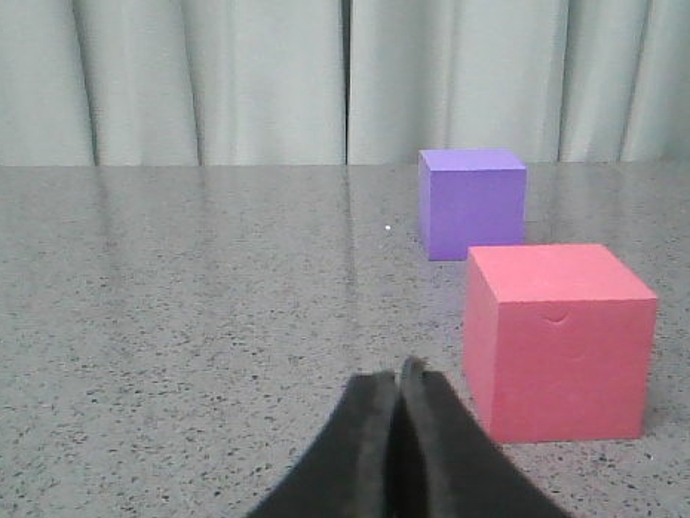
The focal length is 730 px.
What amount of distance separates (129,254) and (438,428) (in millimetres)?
424

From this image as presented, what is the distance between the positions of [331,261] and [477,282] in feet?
0.608

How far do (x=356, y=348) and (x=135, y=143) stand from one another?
1.471 feet

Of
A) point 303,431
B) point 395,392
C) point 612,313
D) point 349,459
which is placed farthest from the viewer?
point 303,431

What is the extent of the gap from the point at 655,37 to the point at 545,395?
52.5 cm

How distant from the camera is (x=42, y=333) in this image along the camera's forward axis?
0.385 meters

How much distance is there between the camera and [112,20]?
2.255 feet

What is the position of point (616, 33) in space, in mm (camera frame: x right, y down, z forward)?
(255, -212, 669)

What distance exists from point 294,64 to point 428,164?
0.283m

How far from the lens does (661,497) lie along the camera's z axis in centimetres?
24.7

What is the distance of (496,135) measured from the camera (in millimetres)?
711

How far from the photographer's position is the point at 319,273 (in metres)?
0.452

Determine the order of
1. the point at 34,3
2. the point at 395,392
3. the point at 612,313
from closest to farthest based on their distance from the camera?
the point at 395,392
the point at 612,313
the point at 34,3

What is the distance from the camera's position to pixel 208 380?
332mm

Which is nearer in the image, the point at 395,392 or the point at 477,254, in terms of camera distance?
the point at 395,392

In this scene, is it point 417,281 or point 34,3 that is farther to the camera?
point 34,3

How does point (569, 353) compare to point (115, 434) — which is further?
point (115, 434)

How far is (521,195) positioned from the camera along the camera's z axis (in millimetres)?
450

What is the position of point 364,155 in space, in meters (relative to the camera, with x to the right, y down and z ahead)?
(0.019, -0.103, 0.720)

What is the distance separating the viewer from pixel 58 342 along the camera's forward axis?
373 millimetres

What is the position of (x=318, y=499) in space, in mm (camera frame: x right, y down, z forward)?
(-3, 26, 80)

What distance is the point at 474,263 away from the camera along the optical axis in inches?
11.91

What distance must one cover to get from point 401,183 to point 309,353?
1.069 feet
